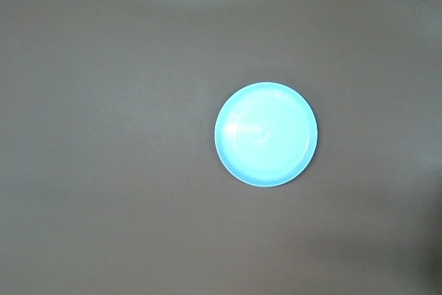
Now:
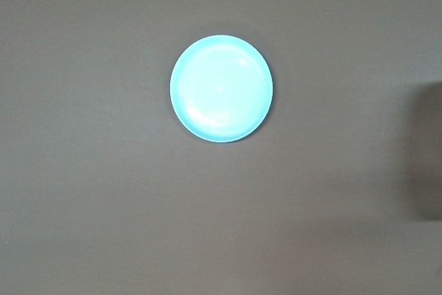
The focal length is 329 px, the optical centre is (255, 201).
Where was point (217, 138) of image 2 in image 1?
[251, 180]
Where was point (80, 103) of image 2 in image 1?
[127, 119]
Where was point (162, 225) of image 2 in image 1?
[181, 251]
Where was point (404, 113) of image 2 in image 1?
[441, 193]
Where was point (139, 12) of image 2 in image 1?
[201, 45]
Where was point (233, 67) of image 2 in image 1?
[281, 115]
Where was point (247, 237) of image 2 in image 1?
[260, 280]
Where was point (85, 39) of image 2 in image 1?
[144, 60]
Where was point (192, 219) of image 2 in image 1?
[211, 251]
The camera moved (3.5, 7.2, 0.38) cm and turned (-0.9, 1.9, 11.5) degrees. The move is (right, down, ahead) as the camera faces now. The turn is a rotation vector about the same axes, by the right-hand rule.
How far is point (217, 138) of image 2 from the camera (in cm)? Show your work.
Same point in image 1: (251, 180)
Lens distortion: small
Without the rotation = (251, 180) rotated by (0.9, -1.9, -11.5) degrees = (236, 177)
Shift in y = 177 - 138 = 39 px
Pixels from centre = 177 - 201 = -24 px
Depth = (focal length * move down - pixels from centre * move ahead) / shift = (329 * 7.2 - (-24) * 0.38) / 39 = (2368.8 - (-9.12)) / 39 = 2377.92 / 39 = 61.0 cm
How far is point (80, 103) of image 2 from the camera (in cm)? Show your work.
Same point in image 1: (127, 119)
Lens distortion: small
Without the rotation = (127, 119) rotated by (0.9, -1.9, -11.5) degrees = (99, 141)
Shift in y = 141 - 103 = 38 px
Pixels from centre = 141 - 201 = -60 px
Depth = (focal length * move down - pixels from centre * move ahead) / shift = (329 * 7.2 - (-60) * 0.38) / 38 = (2368.8 - (-22.8)) / 38 = 2391.6 / 38 = 62.9 cm
